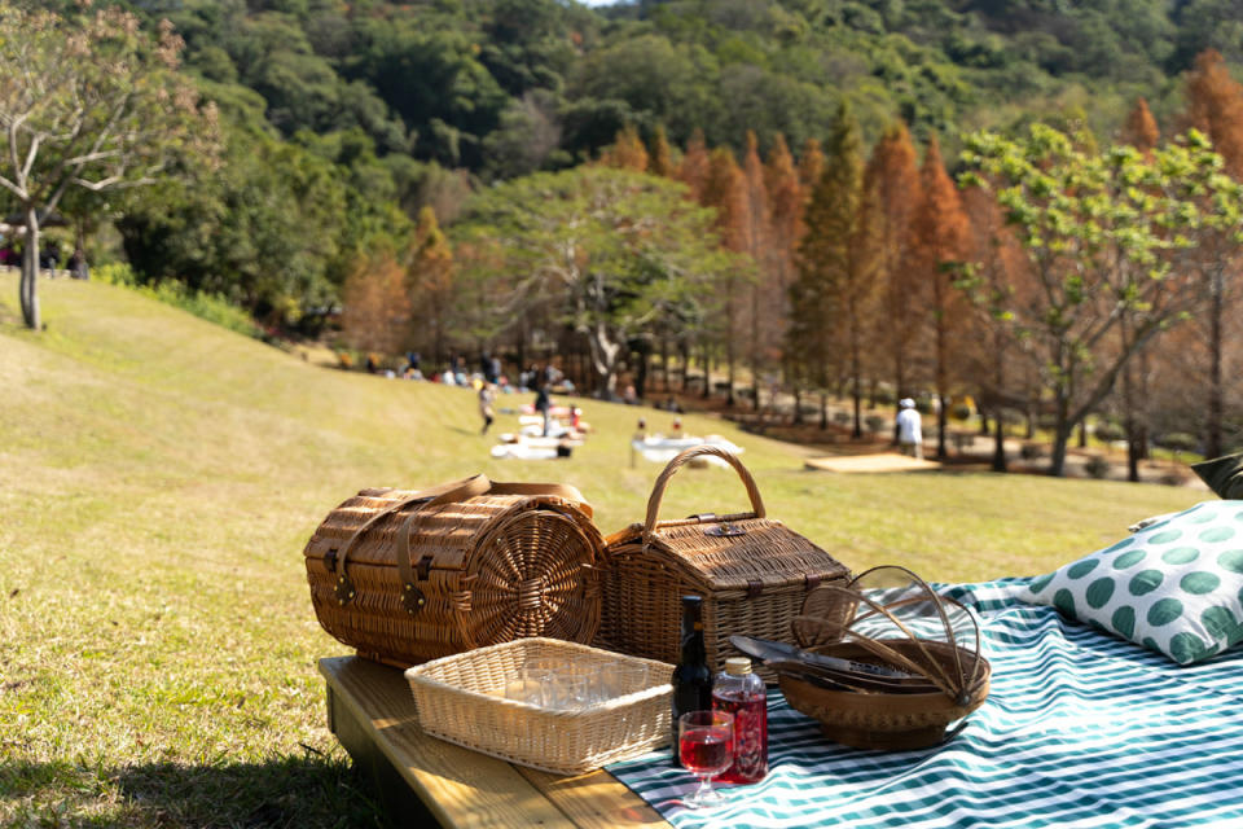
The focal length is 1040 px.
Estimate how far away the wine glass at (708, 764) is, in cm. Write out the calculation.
Endpoints: (704, 710), (707, 808)
Real size ≈ 18.8 cm
Size in the image = √((707 - 704)² + (808 - 710)²) = 98 px
Depth = focal length × real size / size in the image = 1040 × 18.8 / 98 = 199.5 cm
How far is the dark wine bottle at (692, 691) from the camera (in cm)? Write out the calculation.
Endpoints: (685, 595), (680, 765)
Real size ≈ 35.3 cm
Size in the image = √((685 - 680)² + (765 - 595)²) = 170 px
Depth = focal length × real size / size in the image = 1040 × 35.3 / 170 = 216.0 cm
